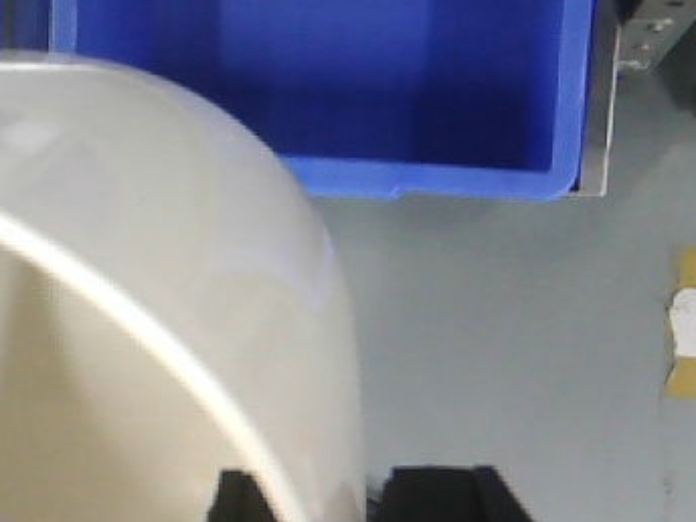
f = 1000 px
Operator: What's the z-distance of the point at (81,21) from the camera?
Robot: 29.0 in.
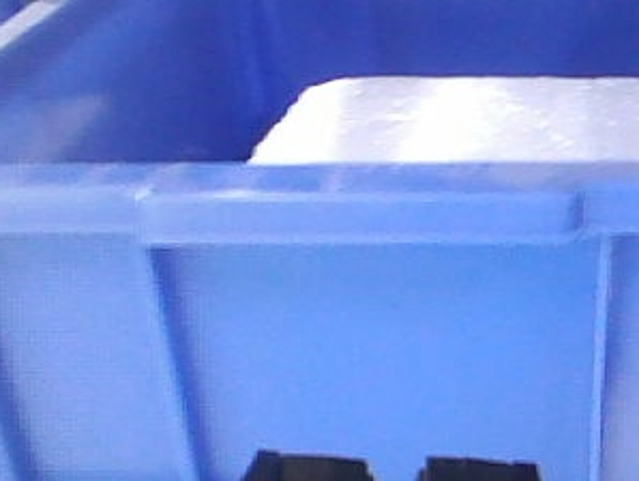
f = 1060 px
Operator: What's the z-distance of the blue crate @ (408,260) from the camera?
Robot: 12.2 in.
